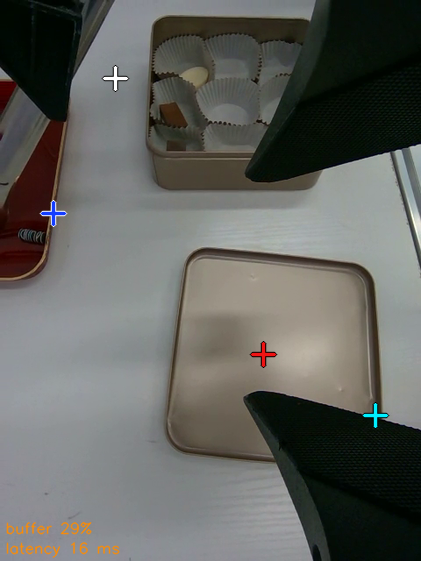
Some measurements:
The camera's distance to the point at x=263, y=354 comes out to 31.7cm.
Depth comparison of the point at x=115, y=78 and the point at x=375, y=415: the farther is the point at x=115, y=78.
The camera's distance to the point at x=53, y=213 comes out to 35.6cm.
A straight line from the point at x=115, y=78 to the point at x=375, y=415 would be 46.5cm long.
